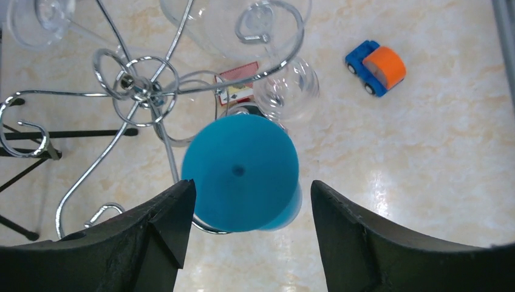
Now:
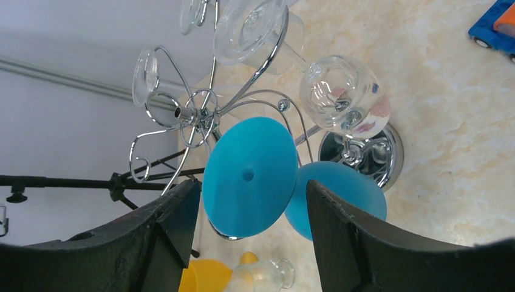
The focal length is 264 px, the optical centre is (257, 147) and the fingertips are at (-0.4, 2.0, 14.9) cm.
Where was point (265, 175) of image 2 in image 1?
[259, 172]
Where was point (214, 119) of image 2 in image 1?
[175, 99]
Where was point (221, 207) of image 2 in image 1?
[208, 201]
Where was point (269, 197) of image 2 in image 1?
[265, 194]
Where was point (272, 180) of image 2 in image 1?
[268, 177]
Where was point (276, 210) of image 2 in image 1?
[274, 207]
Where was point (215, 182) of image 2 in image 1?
[200, 176]
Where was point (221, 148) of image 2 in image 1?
[206, 140]
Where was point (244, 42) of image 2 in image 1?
[243, 33]
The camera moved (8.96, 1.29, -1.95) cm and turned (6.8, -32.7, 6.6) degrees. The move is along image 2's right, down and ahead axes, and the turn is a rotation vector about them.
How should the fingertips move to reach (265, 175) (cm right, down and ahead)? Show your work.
Same point in image 1: (259, 172)
Lens distortion: small
With the camera's turn undone = (259, 172) rotated by (-6.8, 32.7, -6.6) degrees = (437, 203)
Disparity in x = 437 - 265 = 172 px
Pixels from centre = 437 - 257 = 180 px
Depth = (focal length * move right - pixels from centre * move ahead) / disparity = (264 * 8.96 - 180 * (-1.95)) / 172 = (2365.44 - (-351)) / 172 = 2716.44 / 172 = 15.8 cm
Right of the camera = (x - centre x) * depth / focal length = (265 - 257) * 15.8 / 264 = 0.5 cm
Down from the camera = (y - centre y) * depth / focal length = (175 - 147) * 15.8 / 264 = 1.7 cm
From the fingertips = (right, down, depth) - fingertips = (0.5, 1.7, 15.8) - (-0.4, 2.0, 14.9) = (0.9, -0.3, 0.9) cm
If I closed now, would that point be between the fingertips? maybe
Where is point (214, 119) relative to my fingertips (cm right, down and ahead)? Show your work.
Same point in image 1: (175, 99)
Lens distortion: small
With the camera's turn undone = (175, 99) rotated by (-6.8, 32.7, -6.6) degrees = (327, 133)
Disparity in x = 327 - 214 = 113 px
Pixels from centre = 327 - 257 = 70 px
Depth = (focal length * move right - pixels from centre * move ahead) / disparity = (264 * 8.96 - 70 * (-1.95)) / 113 = (2365.44 - (-136.5)) / 113 = 2501.94 / 113 = 22.1 cm
Right of the camera = (x - centre x) * depth / focal length = (214 - 257) * 22.1 / 264 = -3.6 cm
Down from the camera = (y - centre y) * depth / focal length = (119 - 147) * 22.1 / 264 = -2.3 cm
From the fingertips = (right, down, depth) - fingertips = (-3.6, -2.3, 22.1) - (-0.4, 2.0, 14.9) = (-3.2, -4.3, 7.2) cm
If I closed now, would that point be between the fingertips? no
